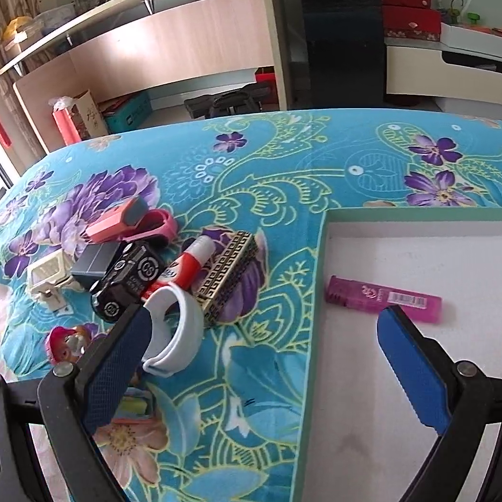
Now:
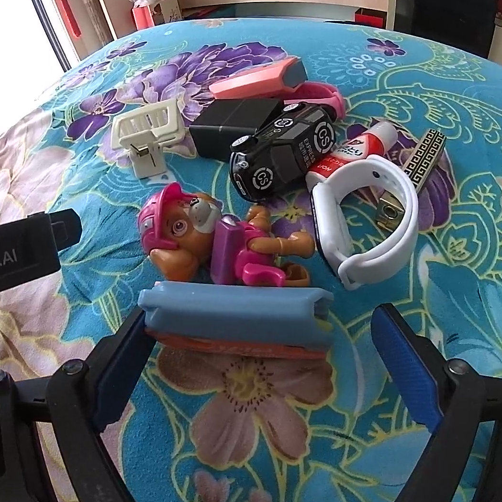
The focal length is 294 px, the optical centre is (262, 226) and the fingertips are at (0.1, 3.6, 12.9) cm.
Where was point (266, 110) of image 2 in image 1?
[111, 254]
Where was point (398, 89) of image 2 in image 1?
[230, 189]
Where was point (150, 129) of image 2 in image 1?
[48, 278]
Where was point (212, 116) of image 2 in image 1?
[84, 261]
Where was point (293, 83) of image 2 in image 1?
[133, 222]
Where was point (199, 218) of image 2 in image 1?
[72, 347]
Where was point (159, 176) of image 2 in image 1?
[63, 308]
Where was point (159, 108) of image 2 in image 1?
[52, 258]
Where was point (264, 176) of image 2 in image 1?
[112, 307]
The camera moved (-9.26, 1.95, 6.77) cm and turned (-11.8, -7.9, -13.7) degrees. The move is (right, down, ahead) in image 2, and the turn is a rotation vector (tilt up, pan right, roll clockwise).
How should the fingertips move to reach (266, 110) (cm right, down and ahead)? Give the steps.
Match in image 1: (111, 254)
Lens distortion: too large to triangulate
Depth by eye ≈ 16.5 cm
Right of the camera ≈ 0.2 cm
Down from the camera ≈ -6.9 cm
Offset = (right, down, depth) - fingertips = (0.2, -6.9, 16.5) - (0.1, 3.6, 12.9) = (0.1, -10.5, 3.6) cm
Between the fingers? no
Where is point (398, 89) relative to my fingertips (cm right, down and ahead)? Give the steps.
Match in image 1: (230, 189)
Lens distortion: too large to triangulate
Depth by eye ≈ 21.2 cm
Right of the camera ≈ 11.7 cm
Down from the camera ≈ -11.7 cm
Offset = (right, down, depth) - fingertips = (11.7, -11.7, 21.2) - (0.1, 3.6, 12.9) = (11.6, -15.3, 8.3) cm
Between the fingers? no
